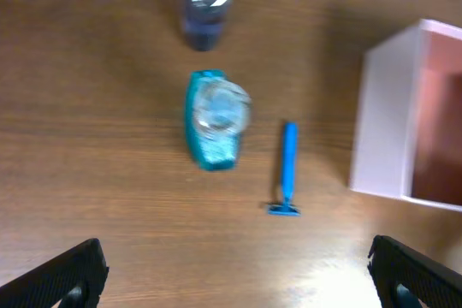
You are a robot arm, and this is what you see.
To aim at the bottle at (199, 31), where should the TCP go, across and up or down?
Left: 4.2 cm, then up: 6.1 cm
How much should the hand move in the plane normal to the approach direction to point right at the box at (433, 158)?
Right: 27.6 cm, then down: 10.8 cm
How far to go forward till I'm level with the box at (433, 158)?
28.4 cm
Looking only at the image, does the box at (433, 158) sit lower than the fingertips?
No
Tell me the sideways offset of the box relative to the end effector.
Right: 27.6 cm
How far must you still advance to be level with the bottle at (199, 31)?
23.8 cm
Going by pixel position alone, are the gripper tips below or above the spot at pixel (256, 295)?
Above
